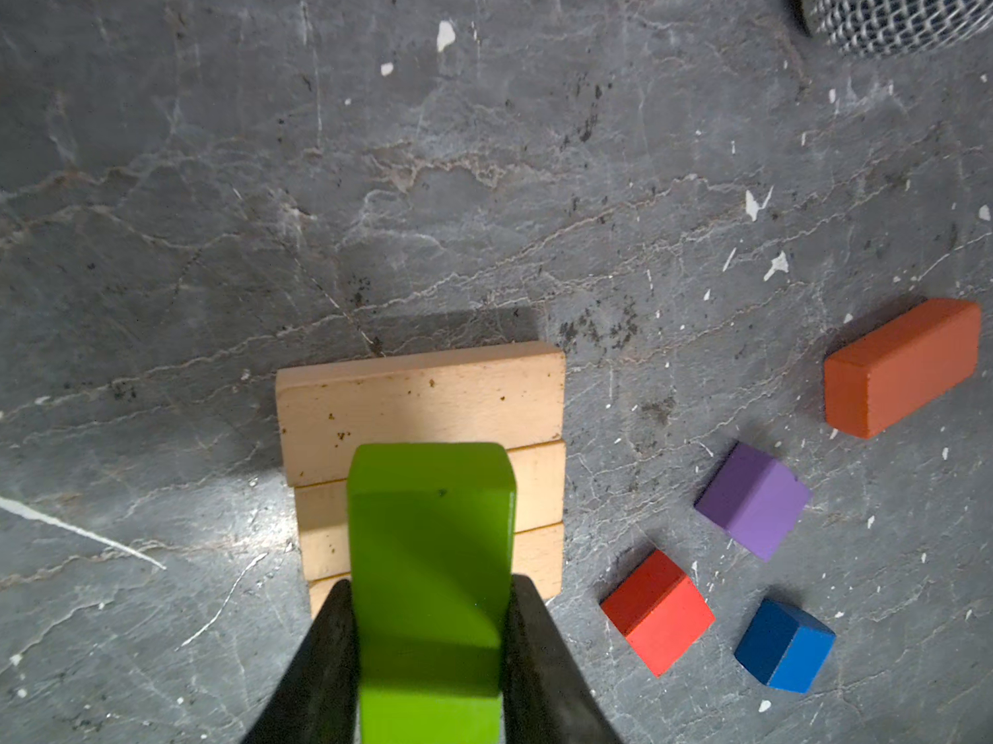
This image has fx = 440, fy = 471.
For the purple cube at column 753, row 501 to be centred across the width of the image, it must move to the left.
With respect to the green block at column 428, row 493, the purple cube at column 753, row 501 is positioned to the right in the frame.
direction to move the purple cube at column 753, row 501 to reach the tan block at column 484, row 394, left or right: left
Since the orange-red block at column 898, row 367 won't move, the tan block at column 484, row 394 must go to the right in the image to meet it.
